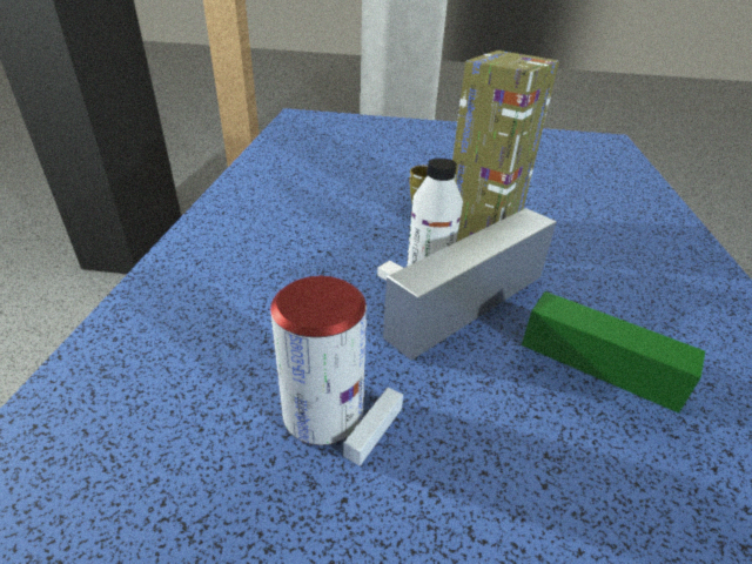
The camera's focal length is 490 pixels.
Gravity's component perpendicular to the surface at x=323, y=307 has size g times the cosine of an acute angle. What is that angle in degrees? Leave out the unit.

0

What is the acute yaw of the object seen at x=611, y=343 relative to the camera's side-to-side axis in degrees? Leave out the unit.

34

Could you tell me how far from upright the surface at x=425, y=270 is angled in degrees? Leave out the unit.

90

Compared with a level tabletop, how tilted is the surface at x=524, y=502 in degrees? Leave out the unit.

0

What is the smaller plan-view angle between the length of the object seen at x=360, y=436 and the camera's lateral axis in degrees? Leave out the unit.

58

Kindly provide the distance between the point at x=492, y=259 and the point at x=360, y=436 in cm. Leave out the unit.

21.7

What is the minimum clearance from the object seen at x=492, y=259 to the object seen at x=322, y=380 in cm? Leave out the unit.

6.8

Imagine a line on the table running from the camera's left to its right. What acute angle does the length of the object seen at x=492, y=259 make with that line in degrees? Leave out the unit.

41

